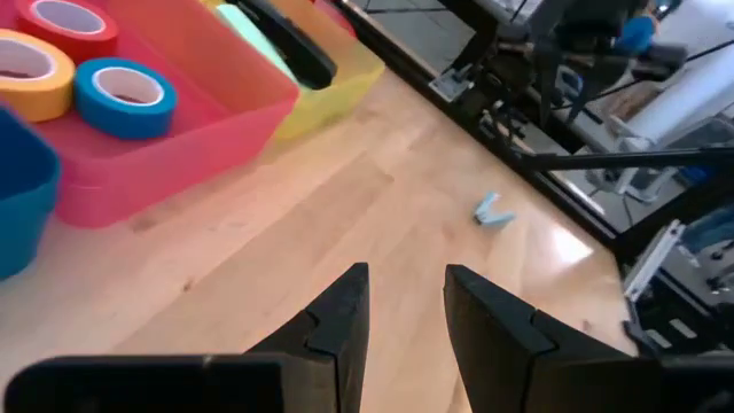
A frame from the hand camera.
Input: is the blue roll at pixel (126, 98) down or up from the red roll at pixel (67, 22) in the frame
Output: down
Input: Would the gripper's fingertips need to travel more than 0.2 m in a straight line to reach the yellow tape roll at pixel (37, 68)?
Output: yep
Input: to line up with the red roll at pixel (67, 22), should the gripper go left or right?
Output: left
